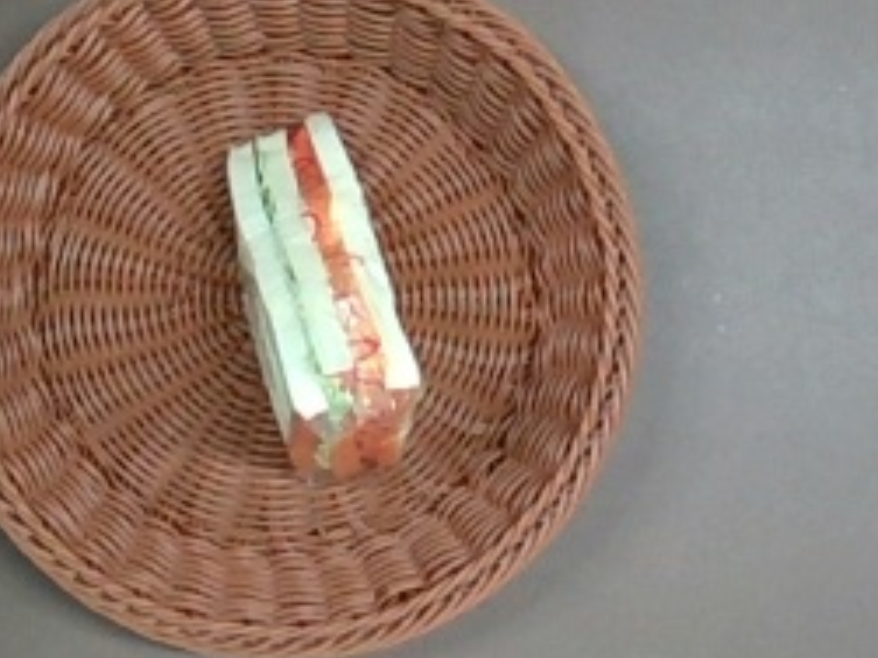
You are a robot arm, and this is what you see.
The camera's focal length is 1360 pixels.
Operator: Which one would leave more free room on a small plate if set down on it, the basket seen at <99, 397> or the sandwich seen at <341, 372>?
Robot: The sandwich.
Operator: To approach the basket seen at <99, 397>, should a gripper at the image's centre head left or right in the picture?
Robot: Left.
